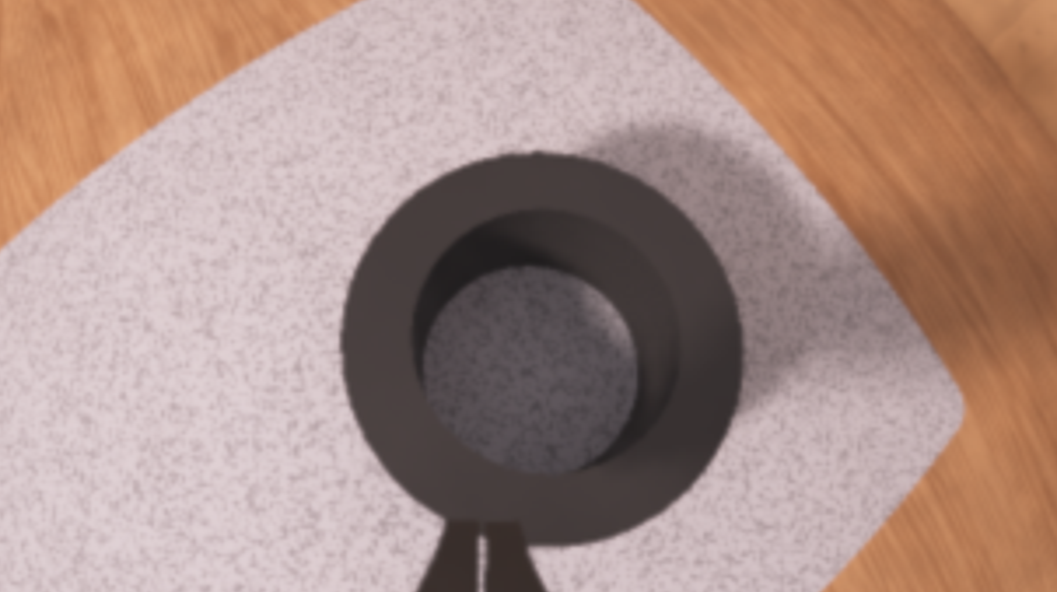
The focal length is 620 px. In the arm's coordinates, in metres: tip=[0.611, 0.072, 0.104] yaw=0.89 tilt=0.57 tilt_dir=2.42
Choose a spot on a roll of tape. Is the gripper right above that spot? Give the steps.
Roll of tape: pixel (589, 246)
Going straight down, the gripper lands at: (475, 529)
Offset right in the image ≈ 0.036 m
Offset up in the image ≈ 0.089 m
Image right, in the arm's axes = (cos(yaw), sin(yaw)) = (cos(0.89), sin(0.89)) = (0.629, 0.777)
Image up, in the arm's axes = (-sin(yaw), cos(yaw)) = (-0.777, 0.629)
Move = offset right × image right + offset up × image up = 0.036 × (0.629, 0.777) + 0.089 × (-0.777, 0.629) = (-0.047, 0.084) m
Goal = tip + move = (0.611, 0.072) + (-0.047, 0.084) = (0.564, 0.156) m
Distance to move = √((-0.047)² + 0.084²) = 0.096 m
Lined up (within 0.02 m)? 0.096 ≥ 0.02, so no
